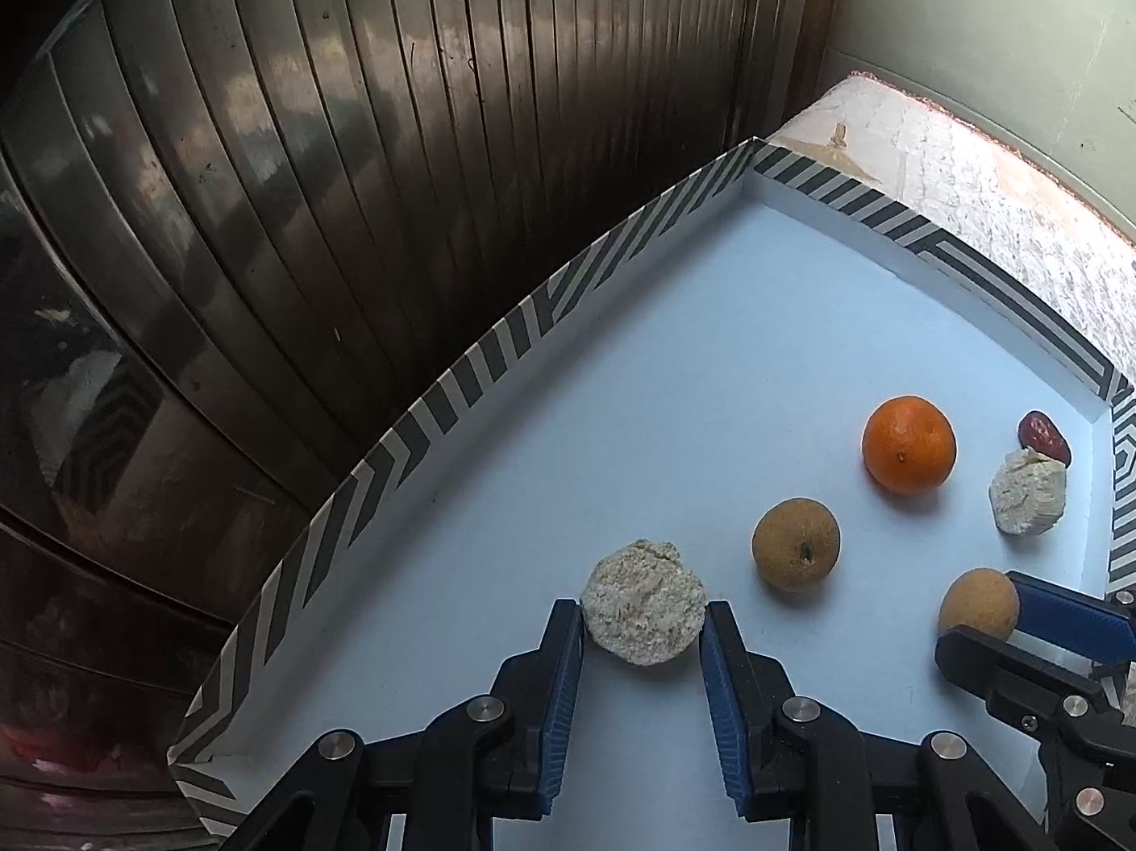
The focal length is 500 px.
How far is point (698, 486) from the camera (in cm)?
15.1
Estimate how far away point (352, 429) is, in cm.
23.1
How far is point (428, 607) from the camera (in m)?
0.133
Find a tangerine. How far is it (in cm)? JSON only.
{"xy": [907, 448], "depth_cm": 13.3}
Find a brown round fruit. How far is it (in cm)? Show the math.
Position in the image: (795, 538)
Edge pixels: (782, 502), (810, 585)
Span in the image = √((810 − 782)² + (585 − 502)²) = 88 px
Physical span ≈ 2.3 cm
Depth = focal length × physical span / span in the image = 500 × 2.3 / 88 = 13.1 cm
